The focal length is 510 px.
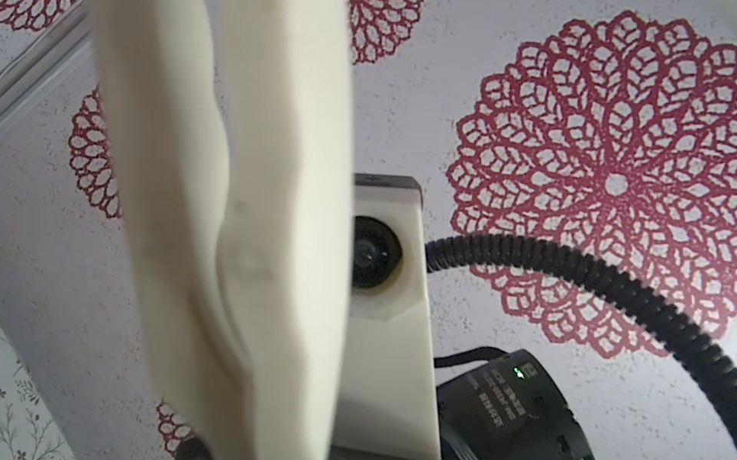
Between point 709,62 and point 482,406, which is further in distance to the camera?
point 709,62

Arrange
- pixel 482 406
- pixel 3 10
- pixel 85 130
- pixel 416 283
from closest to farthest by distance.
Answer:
1. pixel 416 283
2. pixel 482 406
3. pixel 3 10
4. pixel 85 130

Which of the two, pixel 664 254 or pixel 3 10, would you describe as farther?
pixel 664 254

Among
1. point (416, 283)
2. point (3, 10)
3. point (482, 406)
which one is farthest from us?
point (3, 10)

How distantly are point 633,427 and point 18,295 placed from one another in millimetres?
832

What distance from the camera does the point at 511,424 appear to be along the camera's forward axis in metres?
0.23

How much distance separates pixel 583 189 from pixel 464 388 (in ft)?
1.68

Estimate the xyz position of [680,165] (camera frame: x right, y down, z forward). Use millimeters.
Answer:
(357, -75, 688)

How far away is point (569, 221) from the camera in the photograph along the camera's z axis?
2.267ft

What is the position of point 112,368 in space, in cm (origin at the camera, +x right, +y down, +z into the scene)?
(-36.8, 18.6, 68.7)

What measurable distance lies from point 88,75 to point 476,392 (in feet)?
2.21

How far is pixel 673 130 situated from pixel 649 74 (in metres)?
0.07

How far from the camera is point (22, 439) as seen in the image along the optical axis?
56.6cm

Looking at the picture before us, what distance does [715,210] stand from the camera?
69.0 cm

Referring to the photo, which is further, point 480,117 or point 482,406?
point 480,117

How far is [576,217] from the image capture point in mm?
691

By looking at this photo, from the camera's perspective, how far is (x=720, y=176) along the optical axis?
68.8 cm

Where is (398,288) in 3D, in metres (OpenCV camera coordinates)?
(0.007, 0.016, 0.154)

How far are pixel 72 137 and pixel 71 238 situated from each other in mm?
137

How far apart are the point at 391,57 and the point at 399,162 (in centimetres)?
13.0

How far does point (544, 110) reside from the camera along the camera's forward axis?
2.246 ft

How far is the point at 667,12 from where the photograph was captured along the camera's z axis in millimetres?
681

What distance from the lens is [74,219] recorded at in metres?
0.68
